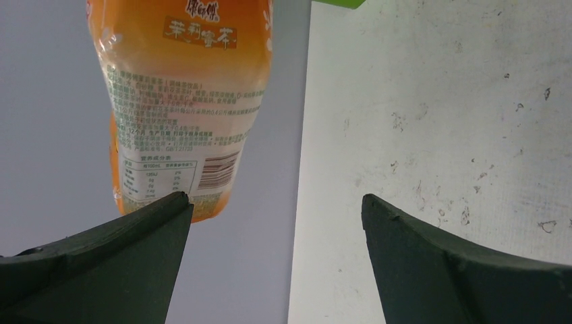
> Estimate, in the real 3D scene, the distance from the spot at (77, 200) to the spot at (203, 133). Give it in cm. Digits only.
61.7
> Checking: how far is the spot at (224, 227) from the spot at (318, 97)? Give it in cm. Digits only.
39.0
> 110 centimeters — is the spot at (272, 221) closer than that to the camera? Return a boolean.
True
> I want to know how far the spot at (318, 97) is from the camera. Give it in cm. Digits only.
69.3
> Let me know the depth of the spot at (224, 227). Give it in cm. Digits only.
71.9
